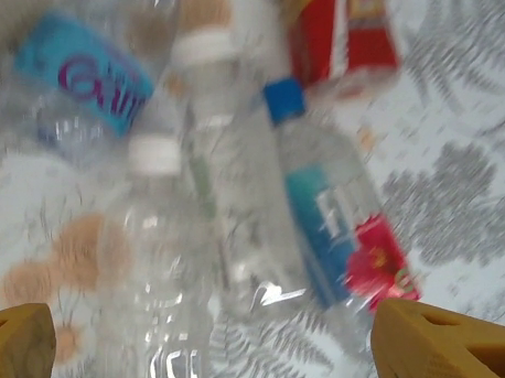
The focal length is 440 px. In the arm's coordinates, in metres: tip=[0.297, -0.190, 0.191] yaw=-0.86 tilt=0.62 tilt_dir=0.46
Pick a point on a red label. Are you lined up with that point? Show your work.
Red label: pixel (342, 7)
Spot straight below the gripper: (168, 268)
Offset right in the picture ≈ 0.098 m
Offset up in the picture ≈ 0.144 m
Picture right, in the arm's axes = (cos(yaw), sin(yaw)) = (cos(-0.86), sin(-0.86)) = (0.652, -0.758)
Picture up, in the arm's axes = (-sin(yaw), cos(yaw)) = (0.758, 0.652)
Move = offset right × picture right + offset up × picture up = 0.098 × (0.652, -0.758) + 0.144 × (0.758, 0.652) = (0.173, 0.020) m
Goal = tip + move = (0.297, -0.190) + (0.173, 0.020) = (0.470, -0.170) m
Length of the move = √(0.173² + 0.020²) = 0.174 m
Lined up (within 0.02 m)? 0.174 ≥ 0.02, so no
